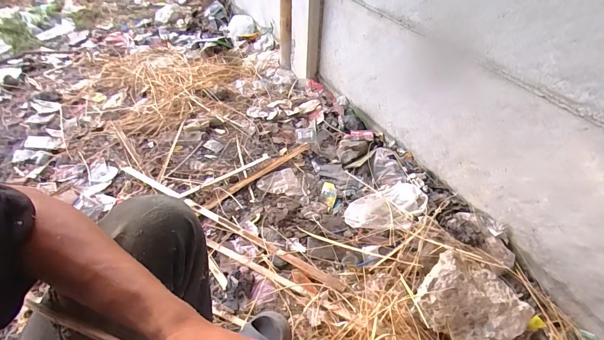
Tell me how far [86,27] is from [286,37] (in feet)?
3.732

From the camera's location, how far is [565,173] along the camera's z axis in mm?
723

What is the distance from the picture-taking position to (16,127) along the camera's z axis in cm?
123.8

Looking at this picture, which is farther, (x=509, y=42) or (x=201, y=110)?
(x=201, y=110)

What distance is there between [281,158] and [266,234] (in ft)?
1.111

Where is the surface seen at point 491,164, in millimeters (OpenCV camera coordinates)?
(505, -14, 883)

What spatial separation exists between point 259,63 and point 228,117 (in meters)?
0.442

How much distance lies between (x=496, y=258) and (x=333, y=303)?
0.452m

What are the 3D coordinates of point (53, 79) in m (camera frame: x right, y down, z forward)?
(-1.087, -0.395, 1.450)

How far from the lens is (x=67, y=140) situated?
1.224 meters

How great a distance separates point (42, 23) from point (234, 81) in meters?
1.082

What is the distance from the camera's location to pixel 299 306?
0.808 m

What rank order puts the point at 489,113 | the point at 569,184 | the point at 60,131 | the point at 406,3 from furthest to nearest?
1. the point at 60,131
2. the point at 406,3
3. the point at 489,113
4. the point at 569,184

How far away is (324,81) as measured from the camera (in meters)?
1.509

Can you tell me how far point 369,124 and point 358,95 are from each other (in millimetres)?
127

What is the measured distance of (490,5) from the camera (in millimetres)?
755

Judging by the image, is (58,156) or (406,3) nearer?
(406,3)

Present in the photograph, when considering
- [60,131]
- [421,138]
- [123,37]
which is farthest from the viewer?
[123,37]

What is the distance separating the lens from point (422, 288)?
2.534 feet

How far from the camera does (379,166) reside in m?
1.142

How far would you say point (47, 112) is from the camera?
4.242ft

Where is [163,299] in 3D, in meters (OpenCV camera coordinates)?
(-0.128, 0.119, 0.305)

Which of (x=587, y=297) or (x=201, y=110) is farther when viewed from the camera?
(x=201, y=110)
